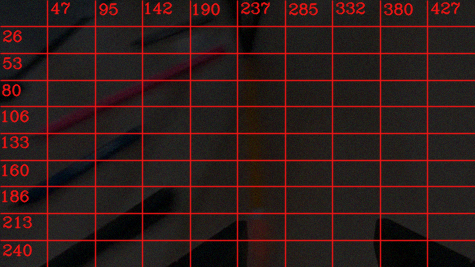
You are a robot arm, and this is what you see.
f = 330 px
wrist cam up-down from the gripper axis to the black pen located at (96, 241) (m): 0.03 down
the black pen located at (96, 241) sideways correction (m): 0.10 to the left
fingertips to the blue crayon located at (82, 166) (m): 0.17
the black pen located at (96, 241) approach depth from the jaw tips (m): 0.05
